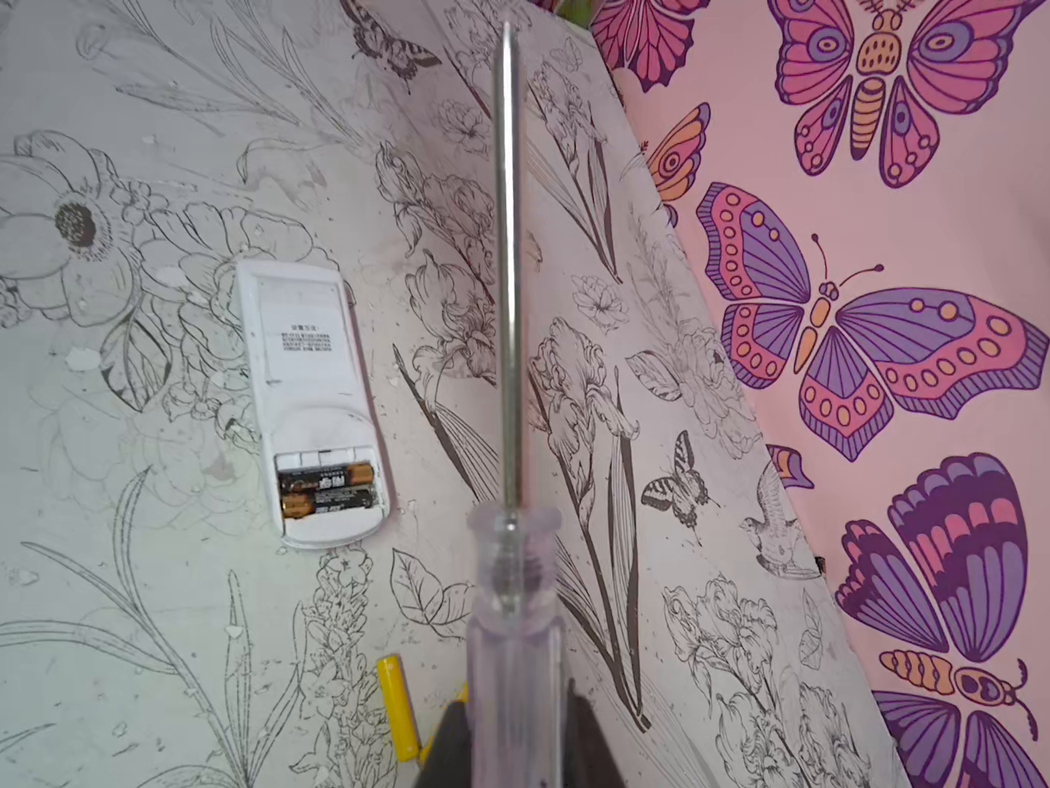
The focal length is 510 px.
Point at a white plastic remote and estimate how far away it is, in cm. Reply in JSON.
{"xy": [308, 375], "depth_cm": 26.3}
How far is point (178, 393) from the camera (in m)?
0.24
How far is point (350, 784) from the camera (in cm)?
22.5
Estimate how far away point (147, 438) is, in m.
0.23
